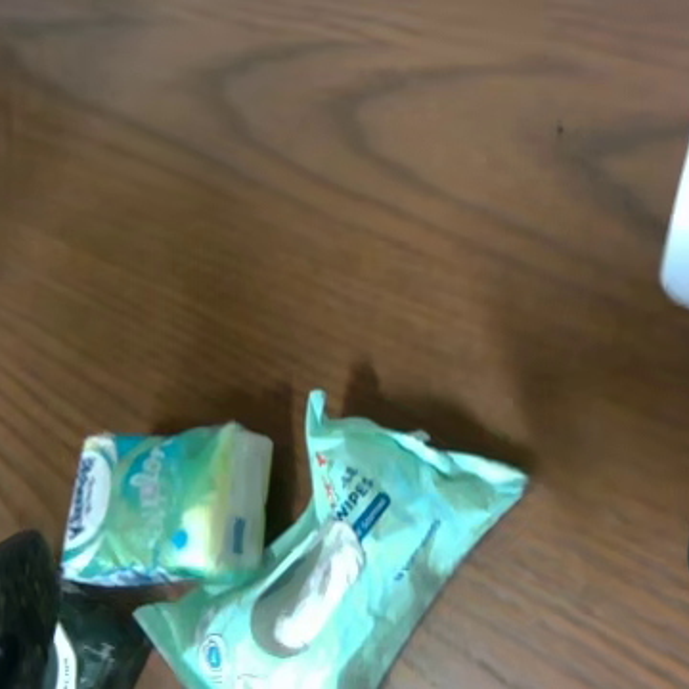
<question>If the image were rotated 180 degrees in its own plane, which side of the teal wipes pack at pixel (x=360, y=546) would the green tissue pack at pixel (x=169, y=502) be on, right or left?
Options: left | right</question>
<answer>right</answer>
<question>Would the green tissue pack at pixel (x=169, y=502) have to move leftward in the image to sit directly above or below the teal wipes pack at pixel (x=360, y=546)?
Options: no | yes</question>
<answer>no</answer>
